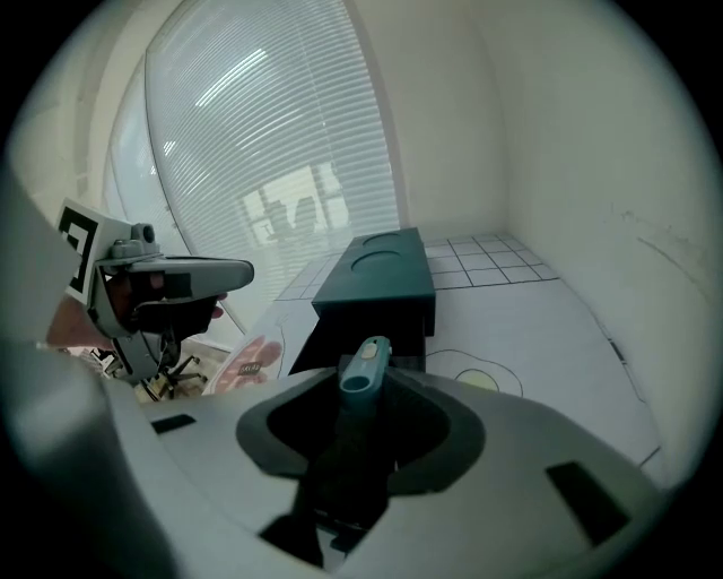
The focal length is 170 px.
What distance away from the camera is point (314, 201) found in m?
0.480

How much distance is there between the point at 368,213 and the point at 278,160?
1.082 ft

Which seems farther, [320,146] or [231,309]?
[231,309]

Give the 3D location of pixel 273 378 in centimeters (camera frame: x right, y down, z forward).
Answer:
(-12.0, 12.5, 20.2)

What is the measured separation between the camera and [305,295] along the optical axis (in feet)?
1.189

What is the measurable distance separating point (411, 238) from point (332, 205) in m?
0.292

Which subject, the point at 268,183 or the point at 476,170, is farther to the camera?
the point at 268,183

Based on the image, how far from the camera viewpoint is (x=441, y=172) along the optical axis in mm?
342

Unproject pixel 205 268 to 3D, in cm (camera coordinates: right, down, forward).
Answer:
(-12.7, -1.5, 11.0)

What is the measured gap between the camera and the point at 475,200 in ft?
1.165

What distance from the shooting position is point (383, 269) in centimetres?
23.4

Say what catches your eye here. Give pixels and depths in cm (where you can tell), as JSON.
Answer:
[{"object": "long black box tray", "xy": [358, 338], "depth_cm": 21.9}, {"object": "light-blue utility knife", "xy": [364, 368]}]

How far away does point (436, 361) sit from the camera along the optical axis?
6.85 inches

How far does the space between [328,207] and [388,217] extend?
183 mm

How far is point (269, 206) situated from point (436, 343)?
2.039 feet

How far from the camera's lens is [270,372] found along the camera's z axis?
8.31 inches

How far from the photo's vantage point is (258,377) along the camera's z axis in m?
0.208

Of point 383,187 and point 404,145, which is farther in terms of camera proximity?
point 383,187
